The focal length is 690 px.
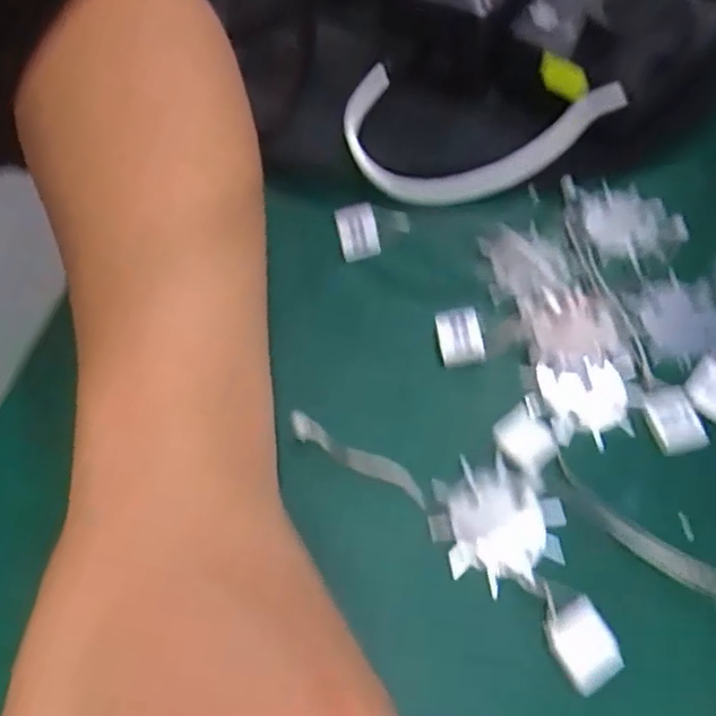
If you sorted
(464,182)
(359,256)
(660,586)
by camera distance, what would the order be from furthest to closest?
(359,256), (464,182), (660,586)

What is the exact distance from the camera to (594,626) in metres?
0.201

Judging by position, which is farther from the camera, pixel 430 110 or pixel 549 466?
pixel 430 110

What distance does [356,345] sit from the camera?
27.2 cm

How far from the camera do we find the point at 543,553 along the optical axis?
0.213 metres

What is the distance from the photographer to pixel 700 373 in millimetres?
246

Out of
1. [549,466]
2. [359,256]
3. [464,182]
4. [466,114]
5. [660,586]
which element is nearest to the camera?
[660,586]

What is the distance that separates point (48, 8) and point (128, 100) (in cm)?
5.5

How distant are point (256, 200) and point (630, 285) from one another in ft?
0.478

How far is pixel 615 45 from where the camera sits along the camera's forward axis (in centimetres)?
29.6

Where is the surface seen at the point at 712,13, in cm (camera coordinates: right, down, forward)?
(16.5, -16.1, 32.3)

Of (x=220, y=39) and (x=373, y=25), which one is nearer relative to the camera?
(x=220, y=39)

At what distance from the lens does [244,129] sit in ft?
0.848

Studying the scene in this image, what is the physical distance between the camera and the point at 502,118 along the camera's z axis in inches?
13.39

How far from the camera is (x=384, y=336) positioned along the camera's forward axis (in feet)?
0.883

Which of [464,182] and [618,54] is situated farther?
[618,54]

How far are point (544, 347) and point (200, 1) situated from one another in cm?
19.3

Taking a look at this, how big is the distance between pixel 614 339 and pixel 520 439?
0.054 metres

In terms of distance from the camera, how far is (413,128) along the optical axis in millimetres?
348

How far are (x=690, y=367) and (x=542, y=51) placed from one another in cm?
15.8

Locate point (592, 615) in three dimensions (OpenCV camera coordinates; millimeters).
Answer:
(67, 74, 201)

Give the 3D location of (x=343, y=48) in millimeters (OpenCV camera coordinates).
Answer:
(-7, -145, 321)

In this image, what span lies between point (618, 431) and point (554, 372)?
0.097ft
